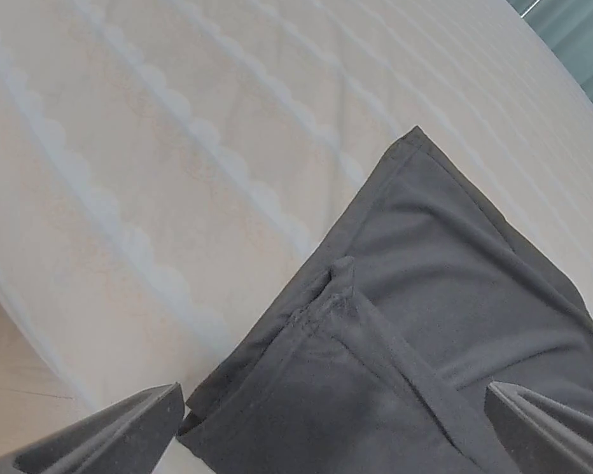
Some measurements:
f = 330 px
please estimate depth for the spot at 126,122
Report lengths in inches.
About 7.4 inches
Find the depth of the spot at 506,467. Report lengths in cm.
About 18.5 centimetres
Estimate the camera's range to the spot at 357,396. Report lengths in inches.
About 6.7 inches
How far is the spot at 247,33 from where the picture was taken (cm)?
About 25.9 centimetres
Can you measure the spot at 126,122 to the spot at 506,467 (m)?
About 0.353 metres
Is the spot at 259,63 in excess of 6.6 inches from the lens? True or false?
True
